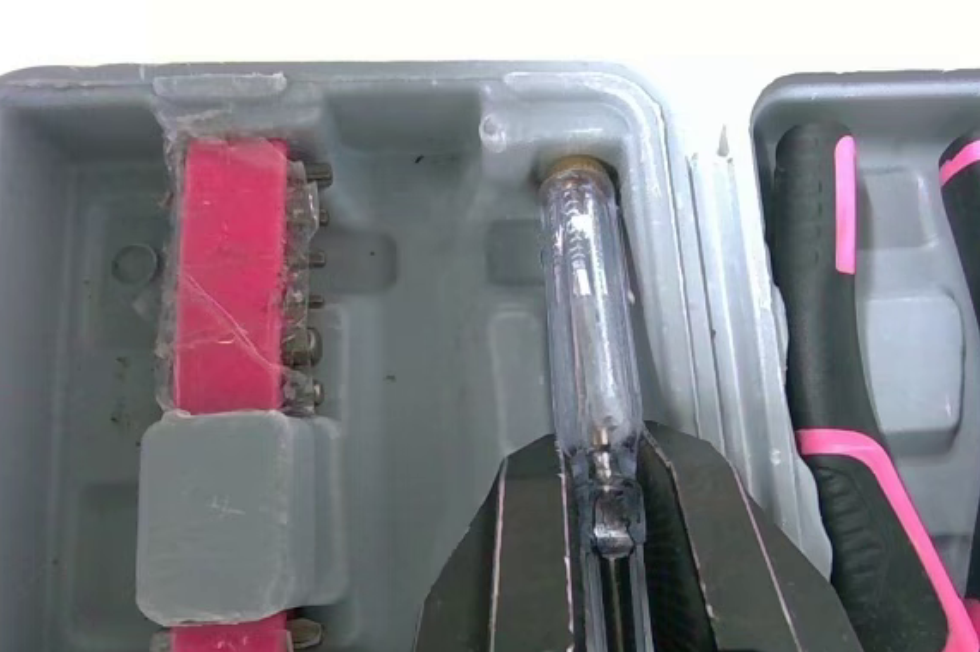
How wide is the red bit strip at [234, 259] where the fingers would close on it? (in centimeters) 1.6 cm.
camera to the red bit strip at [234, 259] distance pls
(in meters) 0.105 m.
